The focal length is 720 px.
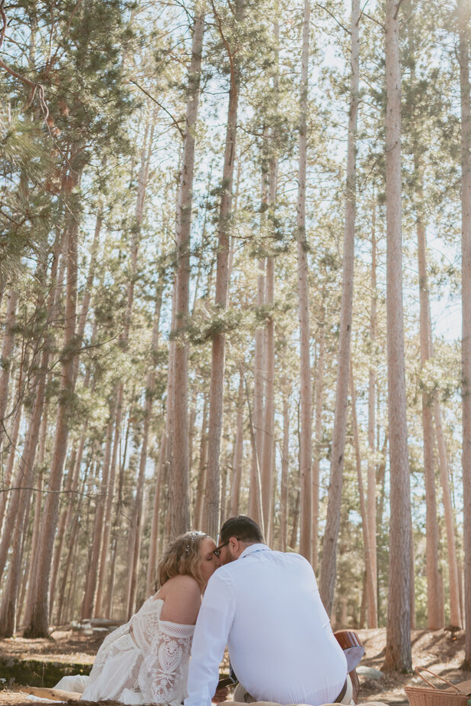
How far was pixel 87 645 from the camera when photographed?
1348 cm

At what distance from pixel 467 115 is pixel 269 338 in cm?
647

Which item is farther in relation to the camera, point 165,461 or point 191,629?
point 165,461

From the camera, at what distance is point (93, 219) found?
1726cm

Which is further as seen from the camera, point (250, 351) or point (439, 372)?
point (250, 351)

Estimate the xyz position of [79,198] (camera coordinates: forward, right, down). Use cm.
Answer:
(1067, -234, -231)

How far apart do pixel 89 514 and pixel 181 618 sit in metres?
30.1

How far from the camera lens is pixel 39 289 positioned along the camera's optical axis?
10534 mm

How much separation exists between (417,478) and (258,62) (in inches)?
940

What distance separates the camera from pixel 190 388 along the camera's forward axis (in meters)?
24.4

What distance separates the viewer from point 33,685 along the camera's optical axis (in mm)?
6439

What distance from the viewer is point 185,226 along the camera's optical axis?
12672 mm

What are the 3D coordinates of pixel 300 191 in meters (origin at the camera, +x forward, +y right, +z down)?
(15.48, 1.41, -3.50)

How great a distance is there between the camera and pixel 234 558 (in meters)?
3.65

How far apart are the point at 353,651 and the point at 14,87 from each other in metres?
8.82

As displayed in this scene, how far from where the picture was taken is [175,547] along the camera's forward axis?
3895mm

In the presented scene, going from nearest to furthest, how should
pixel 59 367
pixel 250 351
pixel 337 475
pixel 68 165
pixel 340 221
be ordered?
pixel 68 165 < pixel 337 475 < pixel 59 367 < pixel 340 221 < pixel 250 351

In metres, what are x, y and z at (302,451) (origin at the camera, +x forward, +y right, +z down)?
(14.67, 1.36, 2.01)

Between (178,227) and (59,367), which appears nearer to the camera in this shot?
(178,227)

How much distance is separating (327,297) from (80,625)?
11160 mm

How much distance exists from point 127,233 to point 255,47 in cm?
473

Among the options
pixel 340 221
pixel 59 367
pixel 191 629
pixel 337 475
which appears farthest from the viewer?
pixel 340 221

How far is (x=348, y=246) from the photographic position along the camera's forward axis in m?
13.6
